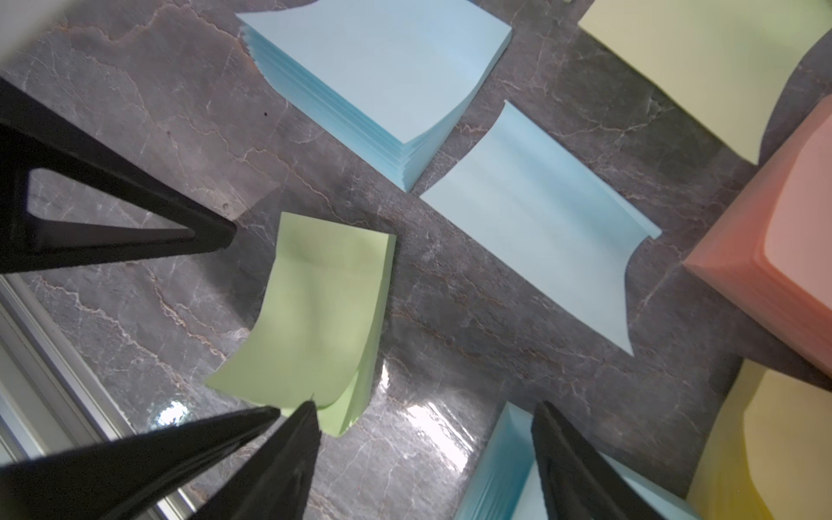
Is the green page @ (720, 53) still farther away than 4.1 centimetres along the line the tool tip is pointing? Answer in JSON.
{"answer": true}
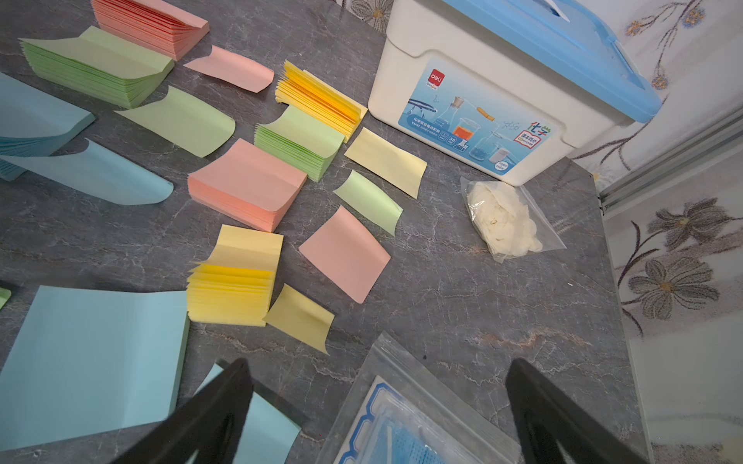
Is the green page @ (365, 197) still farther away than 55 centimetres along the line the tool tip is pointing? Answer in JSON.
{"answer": false}
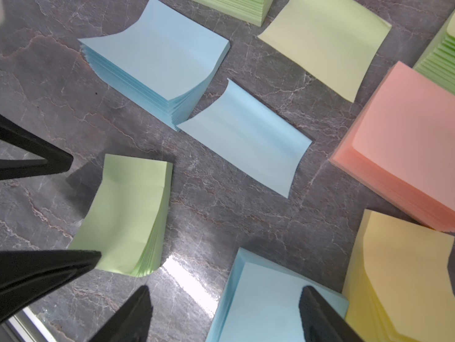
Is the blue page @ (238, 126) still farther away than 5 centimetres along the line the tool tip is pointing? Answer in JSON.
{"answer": true}
